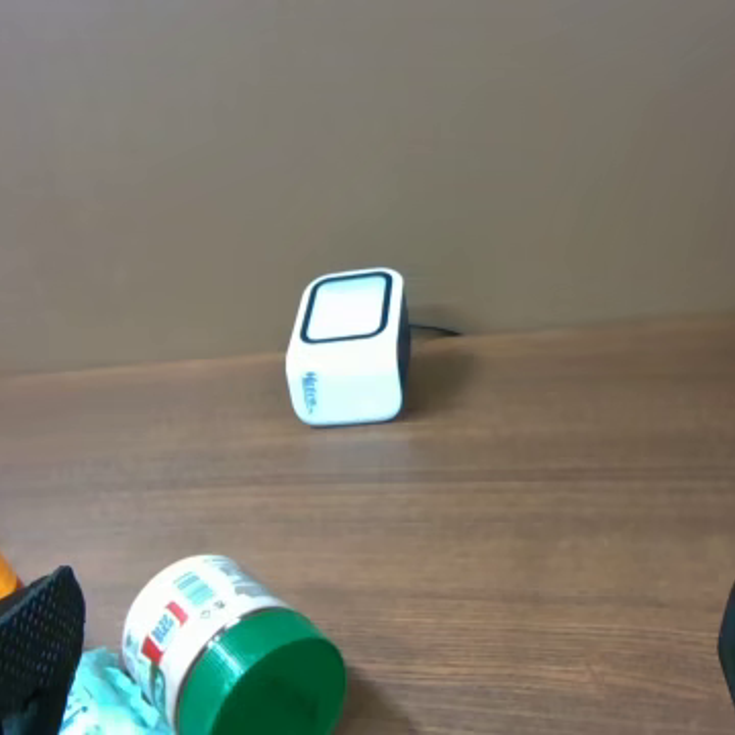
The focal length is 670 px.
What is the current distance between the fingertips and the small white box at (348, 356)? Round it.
Estimated at 41 centimetres.

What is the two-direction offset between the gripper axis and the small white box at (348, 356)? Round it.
Move 4 centimetres to the left and 13 centimetres down.

